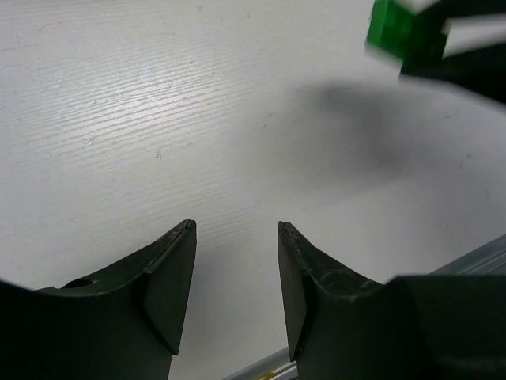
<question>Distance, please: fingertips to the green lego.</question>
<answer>About 15.5 cm.</answer>
